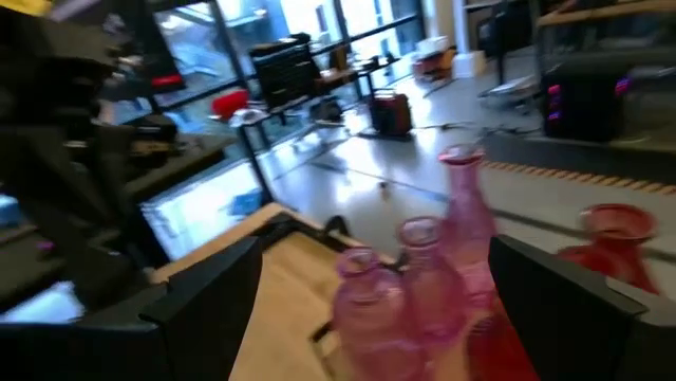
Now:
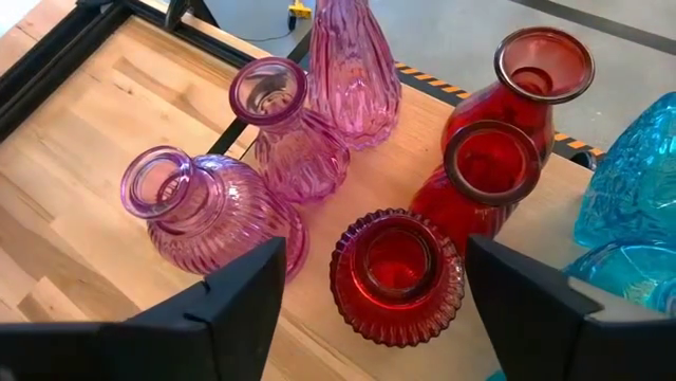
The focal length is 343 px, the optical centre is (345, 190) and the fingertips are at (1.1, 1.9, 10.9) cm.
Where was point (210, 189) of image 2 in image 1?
[381, 280]
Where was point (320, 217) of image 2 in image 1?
[444, 358]
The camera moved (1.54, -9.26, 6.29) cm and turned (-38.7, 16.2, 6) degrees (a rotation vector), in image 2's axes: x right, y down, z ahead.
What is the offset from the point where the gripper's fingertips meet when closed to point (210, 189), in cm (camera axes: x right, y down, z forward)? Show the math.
Same point in image 1: (381, 280)
Lens distortion: small
Without the rotation = (381, 280) rotated by (38.7, -16.2, -6) degrees = (275, 37)
Parallax in y = 37 - 189 = -152 px
Pixels from centre = 37 - 190 = -153 px
Depth = (focal length * move down - pixels from centre * move ahead) / parallax = (343 * (-9.26) - (-153) * 6.29) / (-152) = (-3176.18 - (-962.37)) / (-152) = -2213.81 / (-152) = 14.6 cm
Right of the camera = (x - centre x) * depth / focal length = (210 - 345) * 14.6 / 343 = -5.7 cm
Down from the camera = (y - centre y) * depth / focal length = (189 - 190) * 14.6 / 343 = 0.0 cm
From the fingertips = (right, down, depth) - fingertips = (-5.7, 0.0, 14.6) - (1.1, 1.9, 10.9) = (-6.8, -1.9, 3.7) cm
Would closing now pinch that exact spot? no
